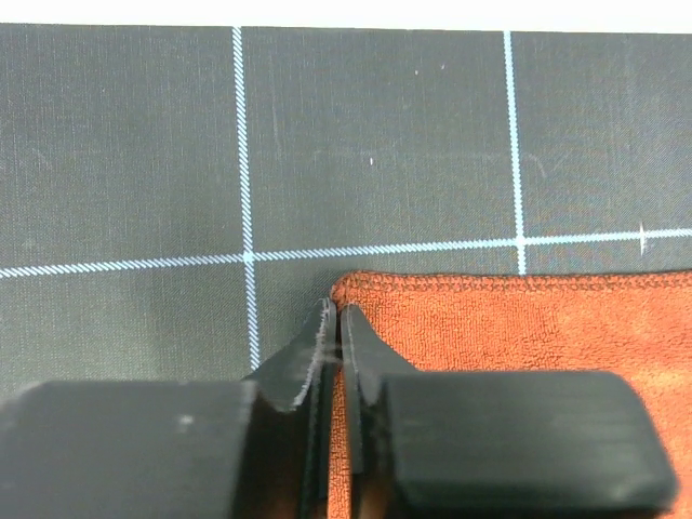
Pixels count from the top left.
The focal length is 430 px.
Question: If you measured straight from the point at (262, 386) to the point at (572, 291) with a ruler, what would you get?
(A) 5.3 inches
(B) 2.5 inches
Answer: A

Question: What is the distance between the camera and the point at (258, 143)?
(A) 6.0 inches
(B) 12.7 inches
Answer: A

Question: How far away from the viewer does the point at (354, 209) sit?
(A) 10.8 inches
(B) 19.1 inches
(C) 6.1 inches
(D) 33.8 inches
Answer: C

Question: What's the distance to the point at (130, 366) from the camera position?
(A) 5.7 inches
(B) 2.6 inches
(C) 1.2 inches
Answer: A

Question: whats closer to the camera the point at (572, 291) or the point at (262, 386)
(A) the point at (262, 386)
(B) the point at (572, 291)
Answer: A

